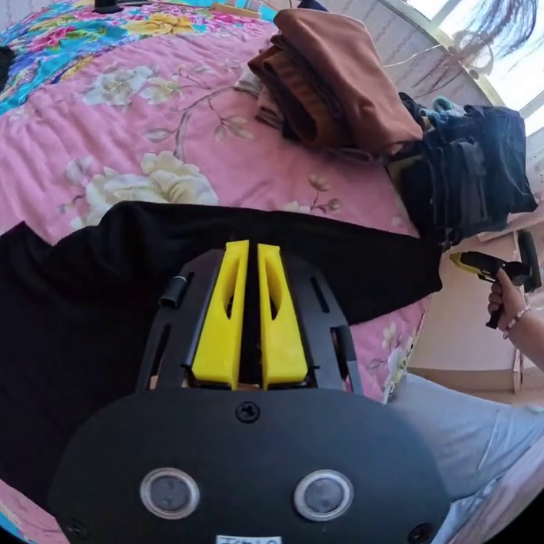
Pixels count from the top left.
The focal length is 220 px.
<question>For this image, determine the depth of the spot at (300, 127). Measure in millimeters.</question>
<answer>Roughly 306 mm from the viewpoint.</answer>
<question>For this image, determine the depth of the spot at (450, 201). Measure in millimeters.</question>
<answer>Roughly 361 mm from the viewpoint.</answer>
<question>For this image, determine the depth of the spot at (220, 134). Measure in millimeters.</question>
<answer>Roughly 286 mm from the viewpoint.</answer>
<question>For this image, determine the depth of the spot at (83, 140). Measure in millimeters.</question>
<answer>Roughly 203 mm from the viewpoint.</answer>
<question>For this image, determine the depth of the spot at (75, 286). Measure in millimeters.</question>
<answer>Roughly 182 mm from the viewpoint.</answer>
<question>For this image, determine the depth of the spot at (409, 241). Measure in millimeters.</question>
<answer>Roughly 362 mm from the viewpoint.</answer>
